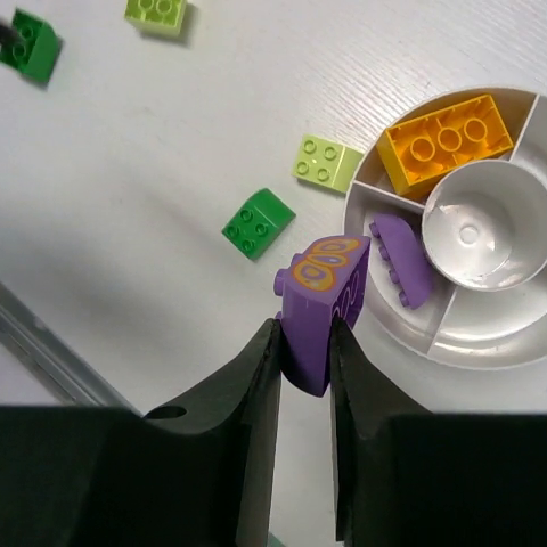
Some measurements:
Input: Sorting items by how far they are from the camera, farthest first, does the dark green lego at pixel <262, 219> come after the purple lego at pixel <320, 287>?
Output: no
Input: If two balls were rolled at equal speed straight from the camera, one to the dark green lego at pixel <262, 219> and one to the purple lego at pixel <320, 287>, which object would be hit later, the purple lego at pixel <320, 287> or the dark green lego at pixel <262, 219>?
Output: the dark green lego
